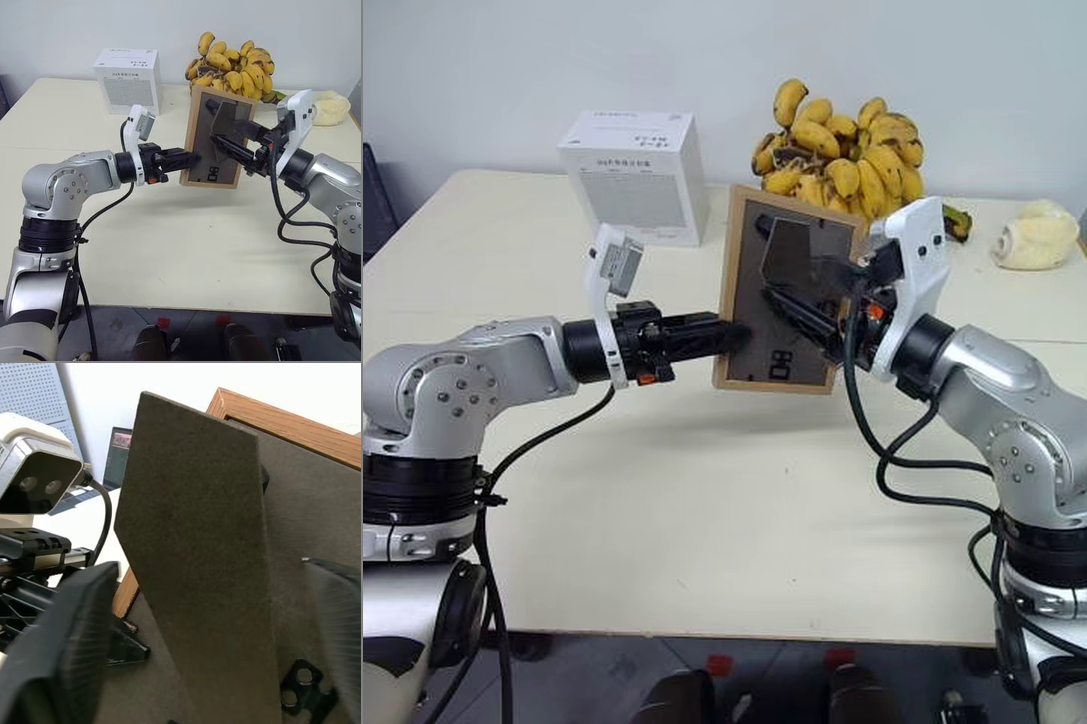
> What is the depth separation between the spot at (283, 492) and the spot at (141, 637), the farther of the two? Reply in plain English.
How much farther the spot at (141, 637) is than the spot at (283, 492) from the camera: 4.1 centimeters.
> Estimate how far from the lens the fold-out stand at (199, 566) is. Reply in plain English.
The camera sees the fold-out stand at (199, 566) at a depth of 10.7 centimeters.
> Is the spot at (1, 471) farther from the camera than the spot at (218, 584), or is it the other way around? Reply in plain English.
Of the spot at (1, 471) and the spot at (218, 584), the camera is farther from the spot at (1, 471).
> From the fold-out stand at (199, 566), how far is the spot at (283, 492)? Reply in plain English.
Between the fold-out stand at (199, 566) and the spot at (283, 492), the distance is 4.8 centimeters.
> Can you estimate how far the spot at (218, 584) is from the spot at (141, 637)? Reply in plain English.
The actual distance between the spot at (141, 637) and the spot at (218, 584) is close to 7.7 centimeters.
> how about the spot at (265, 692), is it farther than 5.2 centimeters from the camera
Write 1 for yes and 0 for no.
1
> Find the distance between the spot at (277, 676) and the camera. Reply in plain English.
The spot at (277, 676) sits 12.6 centimeters from the camera.
